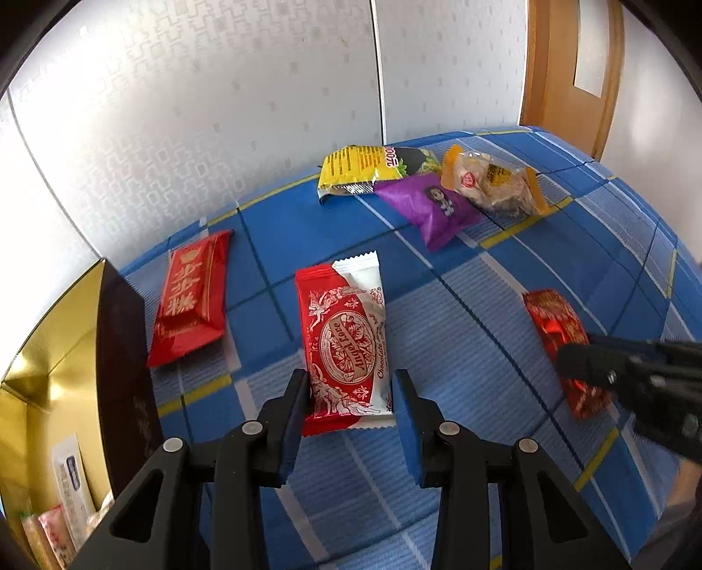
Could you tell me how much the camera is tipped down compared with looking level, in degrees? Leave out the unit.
52
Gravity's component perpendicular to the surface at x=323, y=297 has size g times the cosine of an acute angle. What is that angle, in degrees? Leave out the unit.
7
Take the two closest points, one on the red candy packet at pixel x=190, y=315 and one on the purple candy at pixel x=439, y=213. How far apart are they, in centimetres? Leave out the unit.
11.7
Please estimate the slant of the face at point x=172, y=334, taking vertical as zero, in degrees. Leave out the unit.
83
